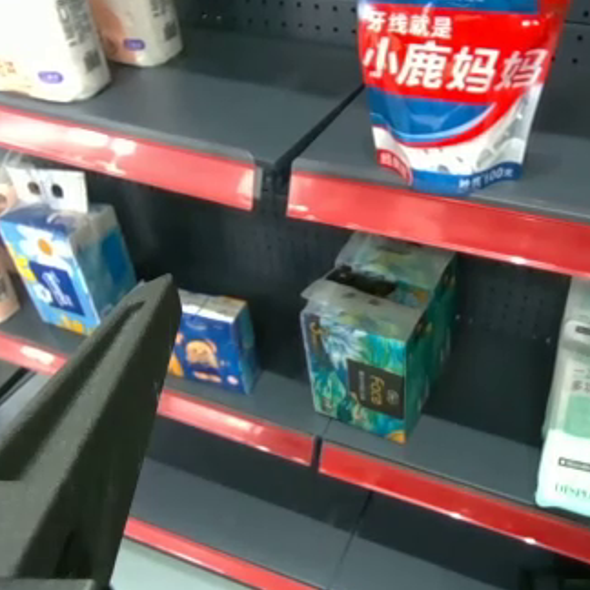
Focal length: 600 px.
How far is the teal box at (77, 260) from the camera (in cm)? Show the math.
True span ≈ 14.9 cm
Opposite edges: (24, 281), (124, 243)
Span in pixels = √((124 − 24)² + (281 − 243)²) = 107 px
Distance from the camera = focal length × true span ÷ span in pixels = 600 × 14.9 ÷ 107 = 83.6 cm
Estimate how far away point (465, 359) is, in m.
0.87
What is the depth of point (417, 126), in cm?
45.4
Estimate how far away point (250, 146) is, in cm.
52.0
